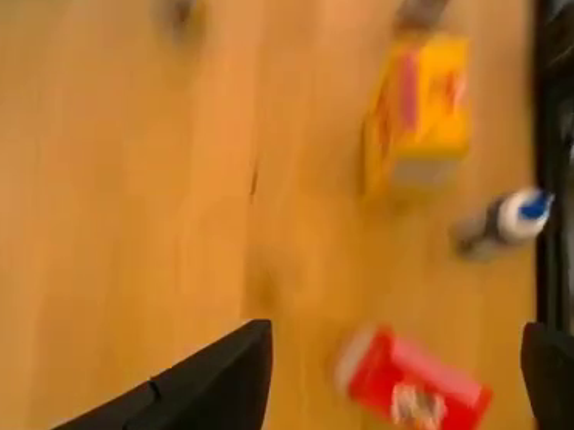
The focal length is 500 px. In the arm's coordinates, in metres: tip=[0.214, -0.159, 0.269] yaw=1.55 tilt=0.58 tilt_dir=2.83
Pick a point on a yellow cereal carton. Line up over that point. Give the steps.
Yellow cereal carton: pixel (415, 135)
Going straight down, the gripper lands at: (298, 356)
Offset right in the picture ≈ 0.054 m
Offset up in the picture ≈ 0.119 m
Picture right, in the arm's axes = (cos(yaw), sin(yaw)) = (cos(1.55), sin(1.55)) = (0.021, 1.000)
Picture up, in the arm's axes = (-sin(yaw), cos(yaw)) = (-1.000, 0.021)
Move = offset right × picture right + offset up × picture up = 0.054 × (0.021, 1.000) + 0.119 × (-1.000, 0.021) = (-0.118, 0.056) m
New position = tip + move = (0.214, -0.159) + (-0.118, 0.056) = (0.096, -0.103) m
Length of the move = √((-0.118)² + 0.056²) = 0.131 m
Lined up to begin with (within 0.02 m)? 0.131 ≥ 0.02, so no
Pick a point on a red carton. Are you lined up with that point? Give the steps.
Red carton: pixel (423, 395)
Going straight down, the gripper lands at: (298, 356)
Offset right in the picture ≈ 0.055 m
Offset up in the picture ≈ -0.021 m
Picture right, in the arm's axes = (cos(yaw), sin(yaw)) = (cos(1.55), sin(1.55)) = (0.021, 1.000)
Picture up, in the arm's axes = (-sin(yaw), cos(yaw)) = (-1.000, 0.021)
Move = offset right × picture right + offset up × picture up = 0.055 × (0.021, 1.000) + (-0.021) × (-1.000, 0.021) = (0.022, 0.055) m
New position = tip + move = (0.214, -0.159) + (0.022, 0.055) = (0.236, -0.104) m
Length of the move = √(0.022² + 0.055²) = 0.059 m
Lined up (within 0.02 m)? 0.059 ≥ 0.02, so no
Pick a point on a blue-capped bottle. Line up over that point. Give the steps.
Blue-capped bottle: pixel (511, 221)
Going straight down, the gripper lands at: (298, 356)
Offset right in the picture ≈ 0.125 m
Offset up in the picture ≈ 0.082 m
Picture right, in the arm's axes = (cos(yaw), sin(yaw)) = (cos(1.55), sin(1.55)) = (0.021, 1.000)
Picture up, in the arm's axes = (-sin(yaw), cos(yaw)) = (-1.000, 0.021)
Move = offset right × picture right + offset up × picture up = 0.125 × (0.021, 1.000) + 0.082 × (-1.000, 0.021) = (-0.079, 0.127) m
New position = tip + move = (0.214, -0.159) + (-0.079, 0.127) = (0.135, -0.032) m
Length of the move = √((-0.079)² + 0.127²) = 0.150 m
Lined up to begin with (within 0.02 m)? 0.150 ≥ 0.02, so no
